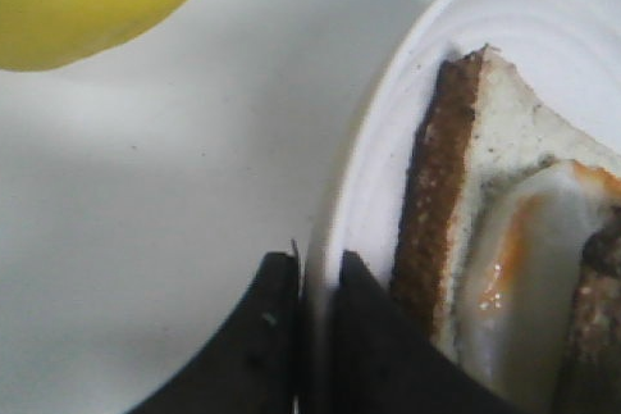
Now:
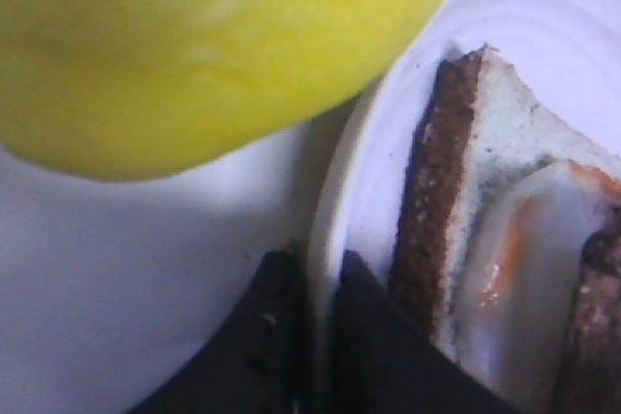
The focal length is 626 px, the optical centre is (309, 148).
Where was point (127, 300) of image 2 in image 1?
[36, 166]
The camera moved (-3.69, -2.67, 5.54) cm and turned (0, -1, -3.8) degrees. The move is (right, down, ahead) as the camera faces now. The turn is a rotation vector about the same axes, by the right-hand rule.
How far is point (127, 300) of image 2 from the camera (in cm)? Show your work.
In image 1: (36, 166)
Lens distortion: small
Without the rotation = (36, 166) rotated by (0, 1, 3.8) degrees = (48, 148)
Shift in y = 148 - 300 = -152 px
Pixels from centre = 148 - 148 = 0 px
Depth = (focal length * move down - pixels from centre * move ahead) / shift = (626 * (-2.67) - 0 * 5.54) / (-152) = (-1671.42 - 0) / (-152) = -1671.42 / (-152) = 11.0 cm
